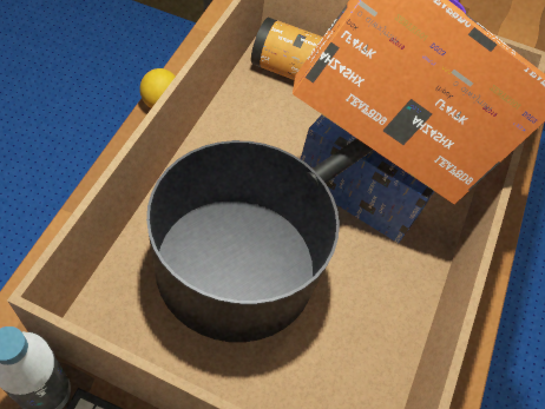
Work out how much farther the box @ <425, 83> lies from the camera than the bottle @ <28, 371> does.
A) 5.8 cm B) 11.3 cm

B

I'd like the distance from the camera to the point at <146, 142>.
A) 65.5 cm B) 134.5 cm C) 276.1 cm D) 566.9 cm

A

Which sits closer to the camera, the point at <466, 5> or the point at <507, 77>, in this frame?
A) the point at <507, 77> B) the point at <466, 5>

A

Please estimate how far the bottle @ <28, 371> lies from the point at <111, 325>.
A) 26.6 cm B) 9.0 cm C) 15.5 cm D) 5.2 cm

C

Depth check: which is nearer the camera, the point at <302, 158> or the point at <235, 328>?
A) the point at <302, 158> B) the point at <235, 328>

B

Can you tell how far the point at <79, 368> is from the camera?
A) 59.2 cm B) 91.2 cm C) 140.4 cm D) 38.5 cm

A

camera to the point at <111, 325> distance pls
A) 124.3 cm B) 62.1 cm C) 248.8 cm

B

How long would a straight line from the point at <302, 158> to the box @ <425, 83> be?
A) 51.8 cm B) 31.8 cm C) 84.4 cm D) 19.5 cm

D

